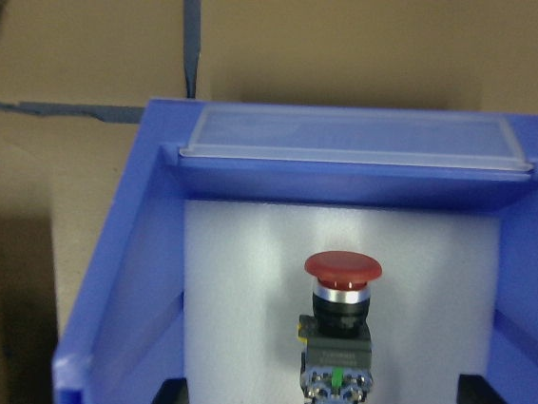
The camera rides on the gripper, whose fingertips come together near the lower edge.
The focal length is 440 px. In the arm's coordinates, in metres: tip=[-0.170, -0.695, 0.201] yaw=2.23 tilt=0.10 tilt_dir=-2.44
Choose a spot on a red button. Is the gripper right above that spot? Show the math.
Red button: pixel (341, 324)
Where the gripper would land: (313, 347)
Offset right in the picture ~ 0.014 m
Offset up in the picture ~ 0.011 m
Picture right, in the arm's axes = (cos(yaw), sin(yaw)) = (cos(2.23), sin(2.23)) = (-0.612, 0.790)
Picture up, in the arm's axes = (-sin(yaw), cos(yaw)) = (-0.790, -0.612)
Move = offset right * picture right + offset up * picture up = 0.014 * (-0.612, 0.790) + 0.011 * (-0.790, -0.612) = (-0.017, 0.004) m
Goal = tip + move = (-0.170, -0.695) + (-0.017, 0.004) = (-0.187, -0.691) m
Length of the move = sqrt((-0.017)**2 + 0.004**2) = 0.017 m
Lined up (within 0.02 m)? 0.017 < 0.02, so yes
